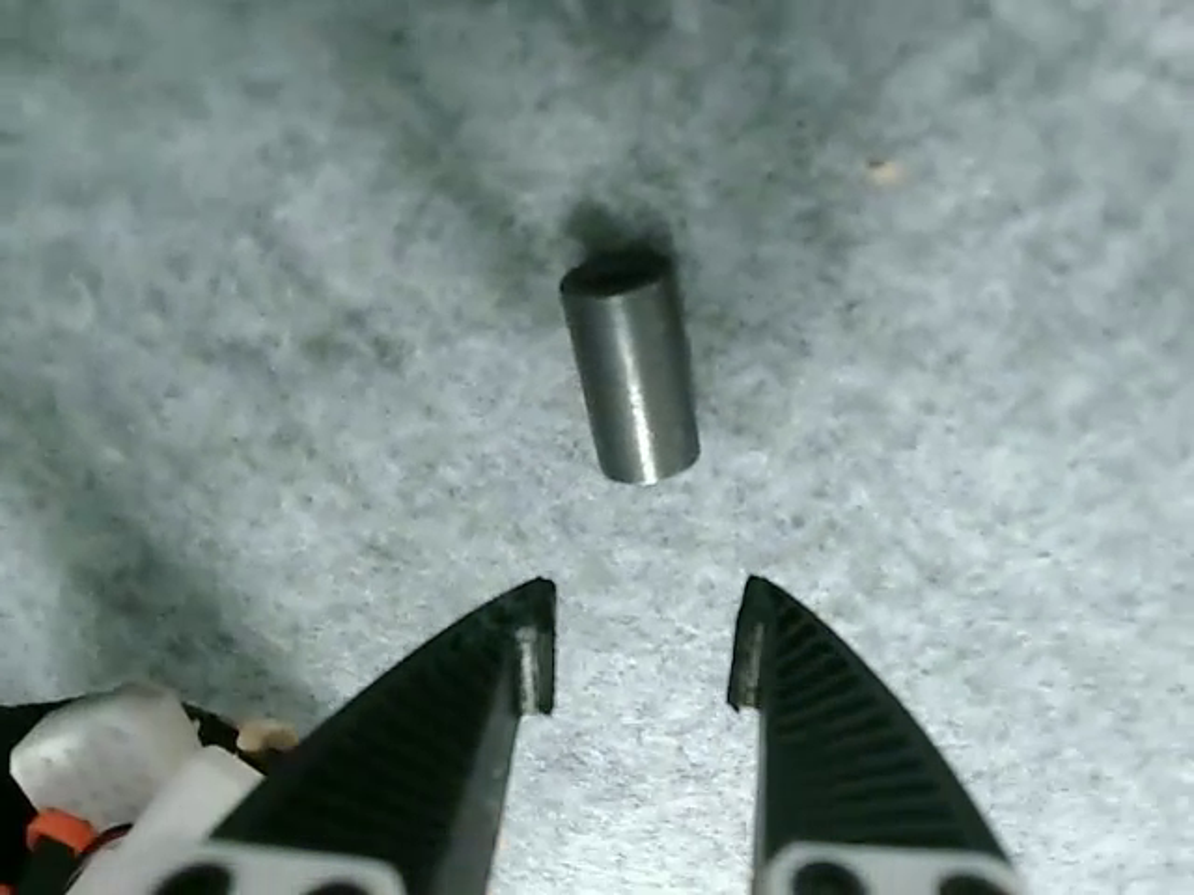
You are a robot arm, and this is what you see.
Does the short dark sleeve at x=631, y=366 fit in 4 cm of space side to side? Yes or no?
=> Yes.
